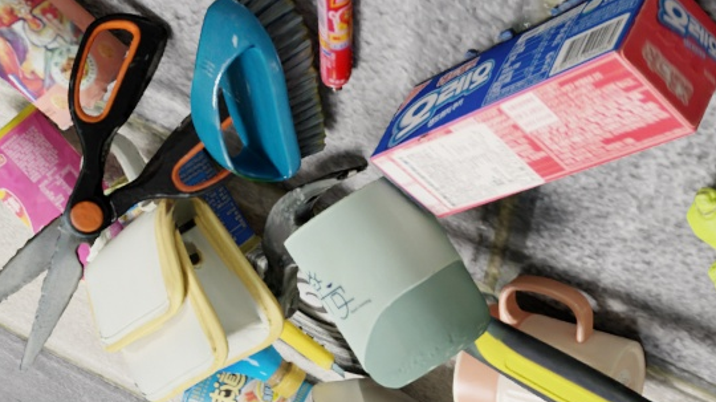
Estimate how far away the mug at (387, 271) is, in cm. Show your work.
Endpoints: (336, 201), (444, 363)
Physical size ≈ 11.4 cm
Size in the image = √((444 - 336)² + (363 - 201)²) = 195 px
Focal length ≈ 1220 px
Depth = focal length · physical size / size in the image = 1220 · 11.4 / 195 = 71.3 cm
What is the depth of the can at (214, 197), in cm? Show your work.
Endpoints: (107, 177), (256, 242)
Physical size ≈ 11.8 cm
Size in the image = √((256 - 107)² + (242 - 177)²) = 163 px
Depth = focal length · physical size / size in the image = 1220 · 11.8 / 163 = 88.3 cm
